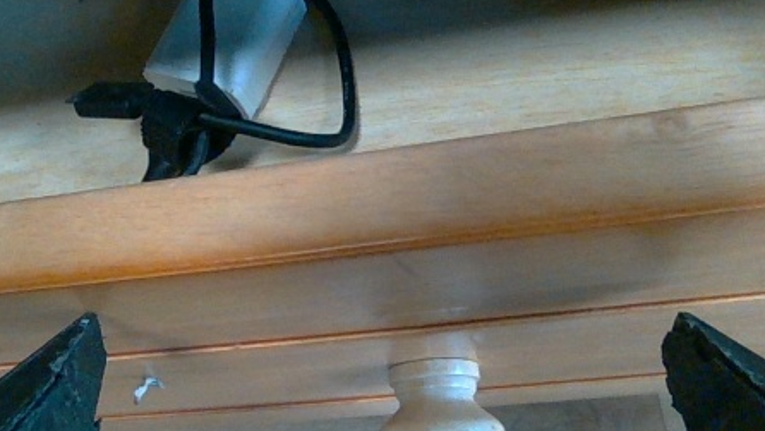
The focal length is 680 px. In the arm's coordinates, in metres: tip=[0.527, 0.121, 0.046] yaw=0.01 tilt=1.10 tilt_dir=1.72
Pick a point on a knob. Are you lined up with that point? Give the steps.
Knob: pixel (439, 414)
Spot straight below the gripper: (369, 329)
Offset right in the picture ≈ 0.007 m
Offset up in the picture ≈ -0.005 m
Picture right, in the arm's axes = (cos(yaw), sin(yaw)) = (cos(0.01), sin(0.01)) = (1.000, 0.010)
Picture up, in the arm's axes = (-sin(yaw), cos(yaw)) = (-0.010, 1.000)
Move = offset right × picture right + offset up × picture up = 0.007 × (1.000, 0.010) + (-0.005) × (-0.010, 1.000) = (0.007, -0.005) m
Target = tip + move = (0.527, 0.121) + (0.007, -0.005) = (0.534, 0.116) m
Length of the move = √(0.007² + (-0.005)²) = 0.009 m
Lined up (within 0.02 m)? 0.009 < 0.02, so yes
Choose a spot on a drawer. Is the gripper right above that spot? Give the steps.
Drawer: pixel (280, 218)
Spot straight below the gripper: (369, 329)
Offset right in the picture ≈ -0.006 m
Offset up in the picture ≈ 0.007 m
Picture right, in the arm's axes = (cos(yaw), sin(yaw)) = (cos(0.01), sin(0.01)) = (1.000, 0.010)
Picture up, in the arm's axes = (-sin(yaw), cos(yaw)) = (-0.010, 1.000)
Move = offset right × picture right + offset up × picture up = -0.006 × (1.000, 0.010) + 0.007 × (-0.010, 1.000) = (-0.006, 0.007) m
Target = tip + move = (0.527, 0.121) + (-0.006, 0.007) = (0.521, 0.128) m
Length of the move = √((-0.006)² + 0.007²) = 0.009 m
Lined up (within 0.02 m)? 0.009 < 0.02, so yes
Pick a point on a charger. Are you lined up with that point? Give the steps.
Charger: pixel (227, 48)
Spot straight below the gripper: (369, 329)
Offset right in the picture ≈ -0.050 m
Offset up in the picture ≈ 0.111 m
Picture right, in the arm's axes = (cos(yaw), sin(yaw)) = (cos(0.01), sin(0.01)) = (1.000, 0.010)
Picture up, in the arm's axes = (-sin(yaw), cos(yaw)) = (-0.010, 1.000)
Move = offset right × picture right + offset up × picture up = -0.050 × (1.000, 0.010) + 0.111 × (-0.010, 1.000) = (-0.051, 0.111) m
Target = tip + move = (0.527, 0.121) + (-0.051, 0.111) = (0.476, 0.232) m
Length of the move = √((-0.051)² + 0.111²) = 0.122 m
Lined up (within 0.02 m)? 0.122 ≥ 0.02, so no
